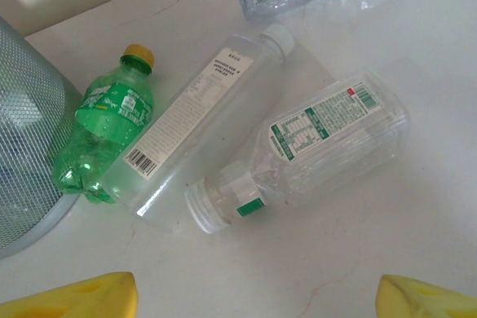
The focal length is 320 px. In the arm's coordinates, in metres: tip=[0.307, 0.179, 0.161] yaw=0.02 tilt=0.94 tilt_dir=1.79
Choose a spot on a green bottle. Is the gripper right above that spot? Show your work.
Green bottle: at (103, 135)
Spot straight below the gripper: (309, 314)
Gap right in the image ≈ -0.159 m
Gap up in the image ≈ 0.137 m
Image right, in the arm's axes = (cos(yaw), sin(yaw)) = (cos(0.02), sin(0.02)) = (1.000, 0.020)
Image up, in the arm's axes = (-sin(yaw), cos(yaw)) = (-0.020, 1.000)
Move = gap right * image right + gap up * image up = -0.159 * (1.000, 0.020) + 0.137 * (-0.020, 1.000) = (-0.162, 0.134) m
Goal = tip + move = (0.307, 0.179) + (-0.162, 0.134) = (0.145, 0.313) m
Length of the move = sqrt((-0.162)^2 + 0.134^2) = 0.210 m
Lined up (within 0.02 m)? 0.210 >= 0.02, so no
